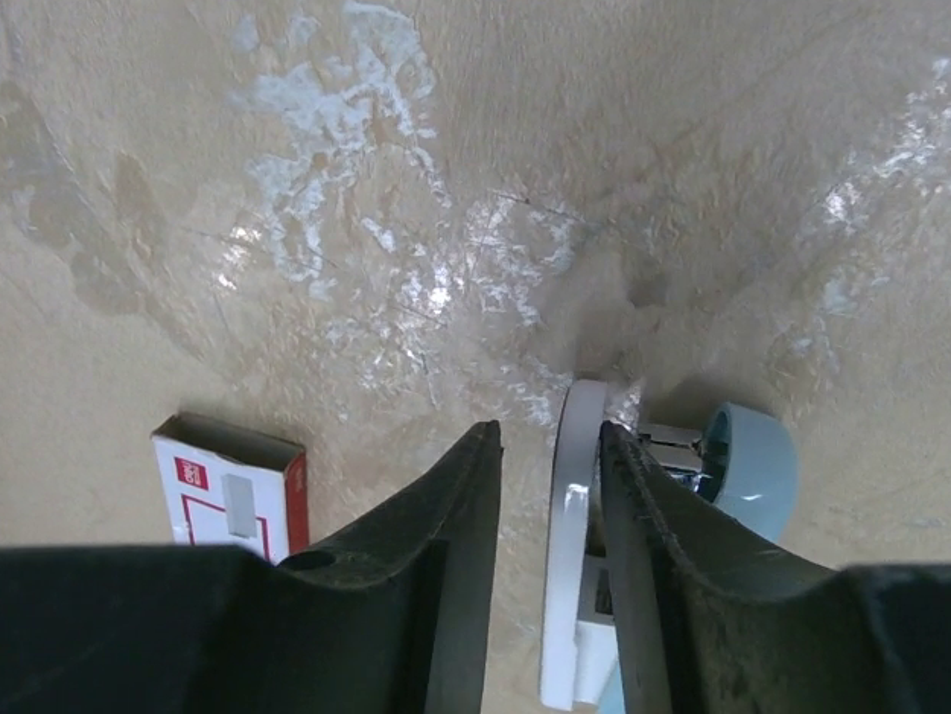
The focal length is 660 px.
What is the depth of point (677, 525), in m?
0.088
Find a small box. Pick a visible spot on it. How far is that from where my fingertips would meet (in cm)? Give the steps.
Where the fingertips would meet: at (546, 474), depth ≈ 14.8 cm
Small box: at (232, 469), depth ≈ 18.1 cm
Ahead = object depth − fingertip depth = 18.1 − 14.8 = 3.3 cm
Right of the fingertips ≈ -8.7 cm
Down from the fingertips ≈ 0.5 cm
Straight-line distance = √(ahead² + right² + down²) = √(3.3² + (-8.7)² + 0.5²) = 9.3 cm
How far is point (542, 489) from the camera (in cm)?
18.0
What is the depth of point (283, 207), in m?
0.148
